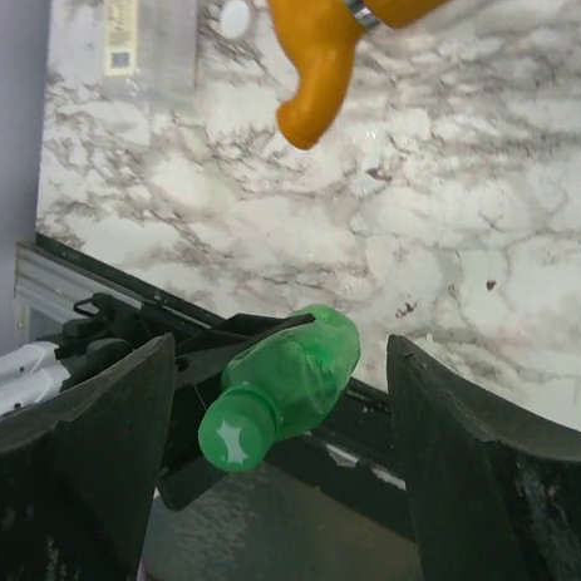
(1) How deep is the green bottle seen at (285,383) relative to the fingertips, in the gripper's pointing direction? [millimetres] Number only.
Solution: 33
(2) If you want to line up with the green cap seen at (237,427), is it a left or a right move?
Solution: left
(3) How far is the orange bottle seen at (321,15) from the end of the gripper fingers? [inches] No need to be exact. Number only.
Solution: 4
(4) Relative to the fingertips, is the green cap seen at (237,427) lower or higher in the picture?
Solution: Lower.
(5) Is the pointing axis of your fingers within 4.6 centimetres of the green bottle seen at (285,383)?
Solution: No.
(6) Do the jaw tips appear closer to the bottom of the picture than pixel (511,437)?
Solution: No.
